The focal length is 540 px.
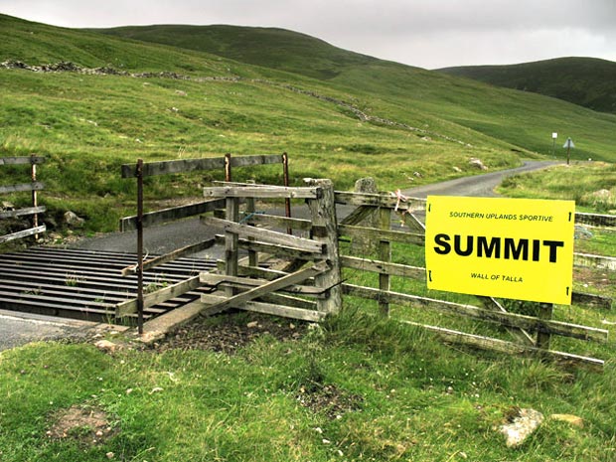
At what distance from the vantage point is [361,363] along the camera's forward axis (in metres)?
6.08

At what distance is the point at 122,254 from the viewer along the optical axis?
1196 cm

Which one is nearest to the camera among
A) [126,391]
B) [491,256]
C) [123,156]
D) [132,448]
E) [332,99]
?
[132,448]

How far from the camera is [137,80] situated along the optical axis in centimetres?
5684

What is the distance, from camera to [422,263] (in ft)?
37.0

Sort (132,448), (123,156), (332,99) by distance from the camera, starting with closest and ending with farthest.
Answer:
1. (132,448)
2. (123,156)
3. (332,99)

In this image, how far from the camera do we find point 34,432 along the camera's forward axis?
448 centimetres

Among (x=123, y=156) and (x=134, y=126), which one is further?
(x=134, y=126)

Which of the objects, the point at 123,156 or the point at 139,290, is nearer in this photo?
the point at 139,290

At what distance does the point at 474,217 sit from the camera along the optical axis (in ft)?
20.3

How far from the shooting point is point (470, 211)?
6199 millimetres

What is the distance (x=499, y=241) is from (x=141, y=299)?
440 centimetres

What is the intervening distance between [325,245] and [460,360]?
214 cm

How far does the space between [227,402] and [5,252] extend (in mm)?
9248

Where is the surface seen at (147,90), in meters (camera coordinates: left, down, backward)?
(15.15, -13.23, -51.16)

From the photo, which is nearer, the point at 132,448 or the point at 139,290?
the point at 132,448

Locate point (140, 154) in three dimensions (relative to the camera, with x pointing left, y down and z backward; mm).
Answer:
(7228, -3303, -23391)

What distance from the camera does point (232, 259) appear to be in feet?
25.9

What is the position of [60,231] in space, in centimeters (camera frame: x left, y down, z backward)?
(649, 0, -1419)

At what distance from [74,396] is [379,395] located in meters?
2.89

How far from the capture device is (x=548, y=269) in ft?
19.3

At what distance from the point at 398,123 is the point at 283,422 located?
68.5 m

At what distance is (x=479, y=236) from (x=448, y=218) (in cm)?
42
